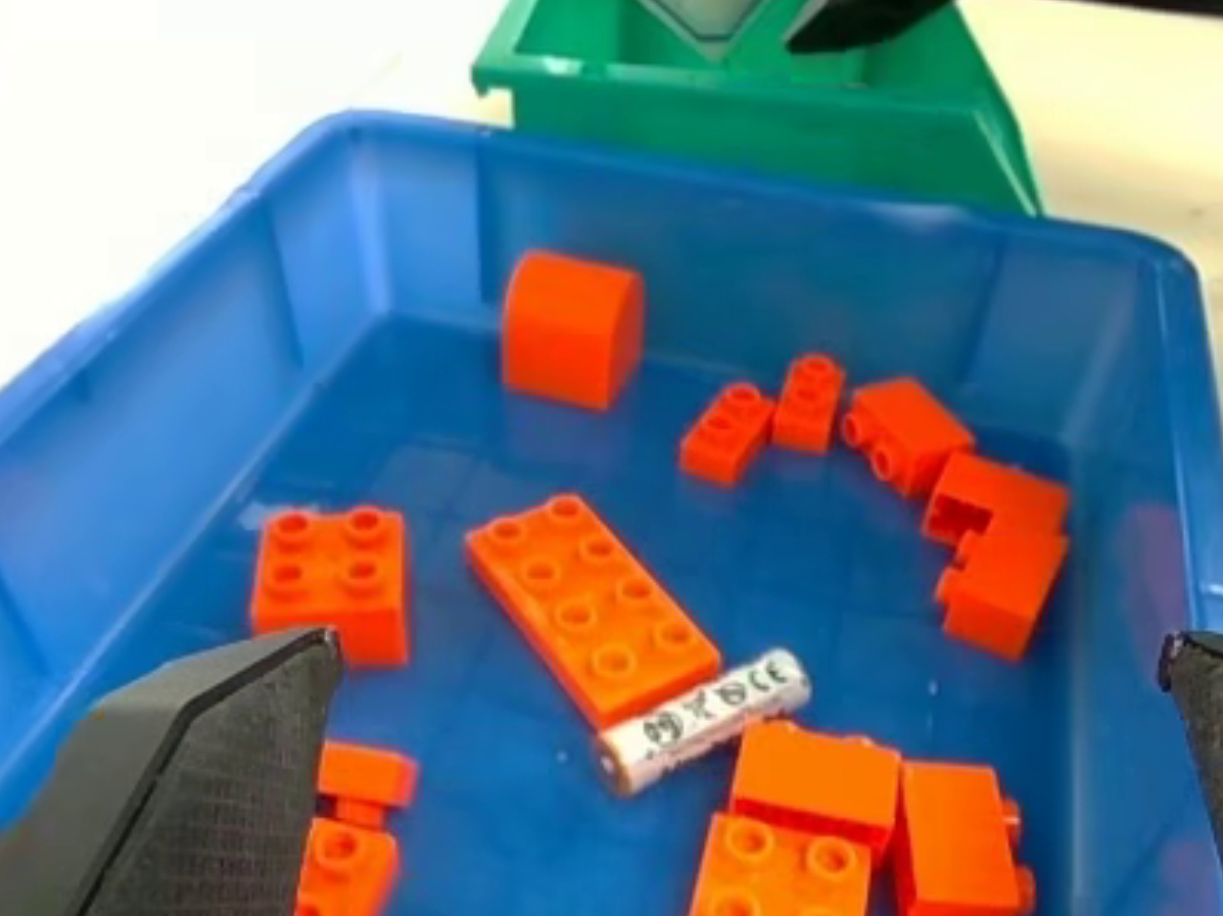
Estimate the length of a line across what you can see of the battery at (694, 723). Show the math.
Actual span ≈ 4.6 cm
Edges: (601, 771), (803, 669)
Span in pixels = √((803 − 601)² + (771 − 669)²) = 226 px
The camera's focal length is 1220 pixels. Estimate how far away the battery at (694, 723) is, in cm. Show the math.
Distance from the camera = focal length × actual span ÷ span in pixels = 1220 × 4.6 ÷ 226 = 24.8 cm
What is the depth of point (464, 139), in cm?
32.7
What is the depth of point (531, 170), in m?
0.33
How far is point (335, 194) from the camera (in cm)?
32.8
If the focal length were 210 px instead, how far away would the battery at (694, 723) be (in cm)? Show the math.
Distance from the camera = focal length × actual span ÷ span in pixels = 210 × 4.6 ÷ 226 = 4.3 cm
